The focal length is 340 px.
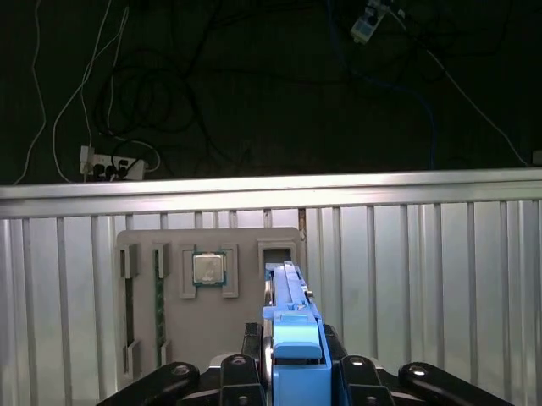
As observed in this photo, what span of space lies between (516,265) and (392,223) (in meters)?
0.159

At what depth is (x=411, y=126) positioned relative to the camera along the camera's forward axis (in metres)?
1.234

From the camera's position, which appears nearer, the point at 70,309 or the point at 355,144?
the point at 70,309

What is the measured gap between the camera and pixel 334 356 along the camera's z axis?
0.396 ft

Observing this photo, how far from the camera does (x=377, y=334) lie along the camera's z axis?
394mm

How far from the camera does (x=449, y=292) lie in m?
0.395

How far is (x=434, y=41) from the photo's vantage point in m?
1.226

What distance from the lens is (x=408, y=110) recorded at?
123.2 cm

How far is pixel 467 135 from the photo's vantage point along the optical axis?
48.83 inches

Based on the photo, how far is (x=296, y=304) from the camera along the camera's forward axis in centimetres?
15.7

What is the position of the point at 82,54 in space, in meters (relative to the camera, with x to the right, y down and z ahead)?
(-0.693, -0.563, 1.218)

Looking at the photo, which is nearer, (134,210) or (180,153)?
(134,210)

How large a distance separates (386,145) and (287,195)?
961 mm

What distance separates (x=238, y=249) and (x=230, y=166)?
2.862 feet

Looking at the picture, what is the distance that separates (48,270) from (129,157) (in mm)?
907

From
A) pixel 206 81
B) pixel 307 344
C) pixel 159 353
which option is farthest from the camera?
pixel 206 81

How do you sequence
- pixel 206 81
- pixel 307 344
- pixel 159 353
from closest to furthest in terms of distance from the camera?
1. pixel 307 344
2. pixel 159 353
3. pixel 206 81

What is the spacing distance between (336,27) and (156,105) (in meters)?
0.717

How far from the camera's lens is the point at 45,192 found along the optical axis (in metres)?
0.382

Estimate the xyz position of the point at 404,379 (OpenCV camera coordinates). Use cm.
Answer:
(4.1, 5.3, 10.3)

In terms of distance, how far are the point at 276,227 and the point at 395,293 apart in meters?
0.162

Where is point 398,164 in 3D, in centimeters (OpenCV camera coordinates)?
(47.1, -15.9, 123.5)
